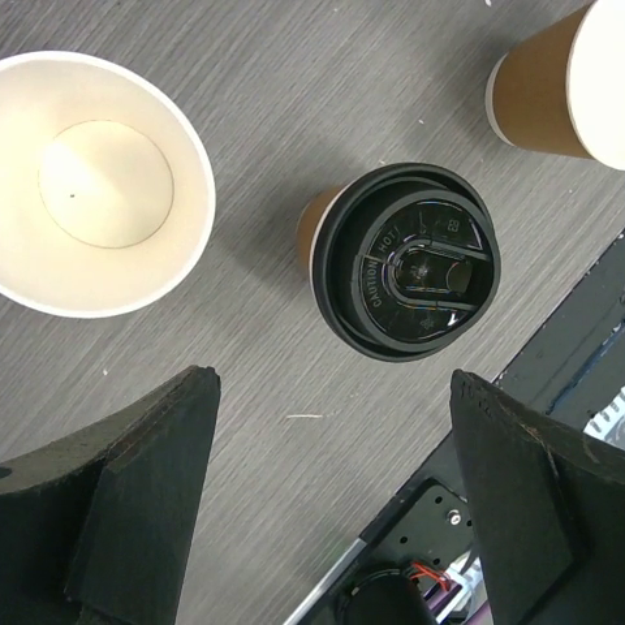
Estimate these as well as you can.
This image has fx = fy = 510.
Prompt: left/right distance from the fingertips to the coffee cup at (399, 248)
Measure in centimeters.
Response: right by 2.6 cm

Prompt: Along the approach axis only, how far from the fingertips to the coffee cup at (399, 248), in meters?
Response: 0.071 m

